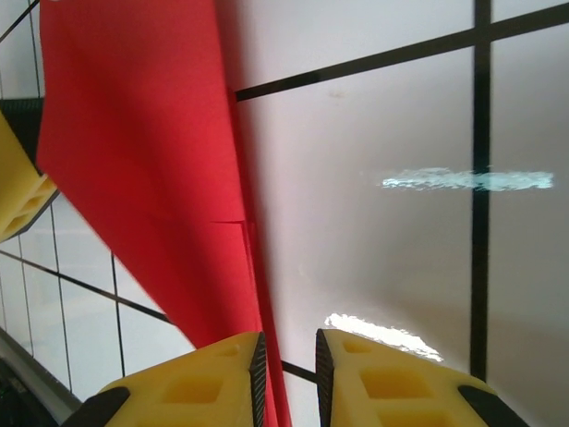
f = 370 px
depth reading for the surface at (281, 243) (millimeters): 130
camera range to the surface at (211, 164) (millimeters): 143
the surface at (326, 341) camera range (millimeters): 81
